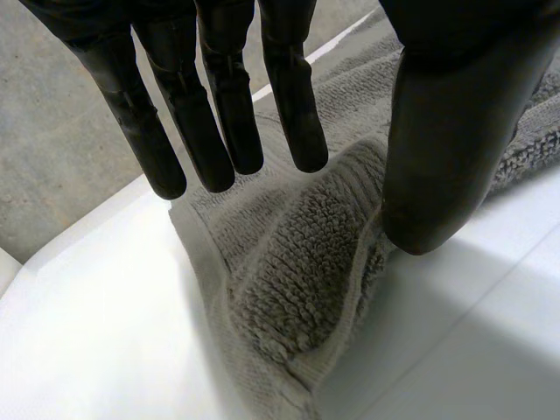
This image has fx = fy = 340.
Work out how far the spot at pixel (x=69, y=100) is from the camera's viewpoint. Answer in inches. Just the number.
19.4
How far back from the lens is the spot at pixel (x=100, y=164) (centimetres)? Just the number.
53.2
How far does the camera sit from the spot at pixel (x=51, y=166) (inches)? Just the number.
19.9
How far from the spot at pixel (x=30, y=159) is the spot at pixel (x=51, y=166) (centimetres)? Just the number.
2.7
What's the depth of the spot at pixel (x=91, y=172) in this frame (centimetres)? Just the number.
53.0
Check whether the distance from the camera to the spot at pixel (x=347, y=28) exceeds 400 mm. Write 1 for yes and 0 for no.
1
